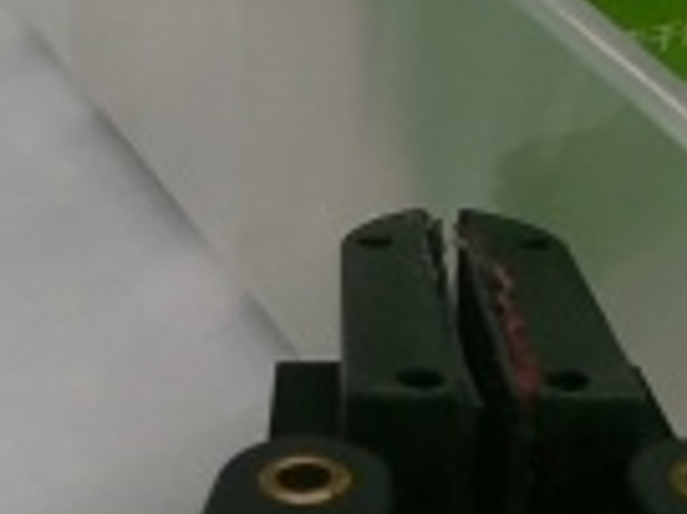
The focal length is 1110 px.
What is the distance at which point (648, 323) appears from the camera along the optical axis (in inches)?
3.49

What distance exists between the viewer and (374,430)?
0.075m

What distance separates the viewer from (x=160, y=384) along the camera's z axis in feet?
0.547

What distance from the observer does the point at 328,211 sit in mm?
133

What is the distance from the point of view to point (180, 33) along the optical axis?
0.154 m

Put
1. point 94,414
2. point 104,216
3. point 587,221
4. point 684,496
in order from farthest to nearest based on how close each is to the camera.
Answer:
point 104,216 → point 94,414 → point 587,221 → point 684,496

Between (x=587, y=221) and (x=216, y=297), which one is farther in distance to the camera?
(x=216, y=297)

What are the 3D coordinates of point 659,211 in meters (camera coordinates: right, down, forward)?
(0.023, -0.003, 0.080)

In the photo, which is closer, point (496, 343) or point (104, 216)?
point (496, 343)

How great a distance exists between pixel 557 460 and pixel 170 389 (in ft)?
0.333

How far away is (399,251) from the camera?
0.095 meters

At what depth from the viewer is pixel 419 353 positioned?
0.080 m

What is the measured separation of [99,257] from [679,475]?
12.7 cm

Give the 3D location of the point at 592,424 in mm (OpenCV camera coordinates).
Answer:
(16, 11, 73)

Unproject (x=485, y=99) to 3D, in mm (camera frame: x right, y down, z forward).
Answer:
(12, -13, 90)

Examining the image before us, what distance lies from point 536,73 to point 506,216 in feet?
0.054

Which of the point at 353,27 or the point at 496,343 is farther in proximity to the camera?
the point at 353,27

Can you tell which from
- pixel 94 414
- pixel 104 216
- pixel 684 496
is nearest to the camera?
pixel 684 496

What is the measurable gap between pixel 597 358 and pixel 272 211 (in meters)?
0.081

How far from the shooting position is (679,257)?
81 millimetres

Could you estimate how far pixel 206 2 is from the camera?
0.470 ft
